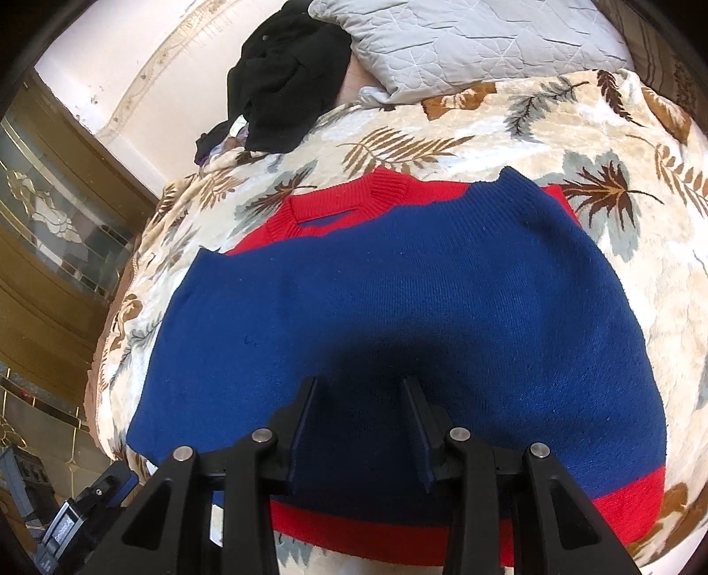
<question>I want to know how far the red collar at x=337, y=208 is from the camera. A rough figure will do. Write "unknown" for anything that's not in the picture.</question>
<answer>About 25 centimeters.</answer>
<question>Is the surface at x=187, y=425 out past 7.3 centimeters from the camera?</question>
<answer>Yes.</answer>
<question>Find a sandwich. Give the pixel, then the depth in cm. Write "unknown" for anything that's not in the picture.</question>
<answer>unknown</answer>
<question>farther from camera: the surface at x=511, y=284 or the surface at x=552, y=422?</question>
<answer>The surface at x=511, y=284.</answer>
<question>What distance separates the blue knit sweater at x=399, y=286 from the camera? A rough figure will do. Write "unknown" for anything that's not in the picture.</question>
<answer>About 15 centimeters.</answer>
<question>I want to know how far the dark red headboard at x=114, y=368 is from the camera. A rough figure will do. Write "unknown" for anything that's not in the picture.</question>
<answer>unknown</answer>
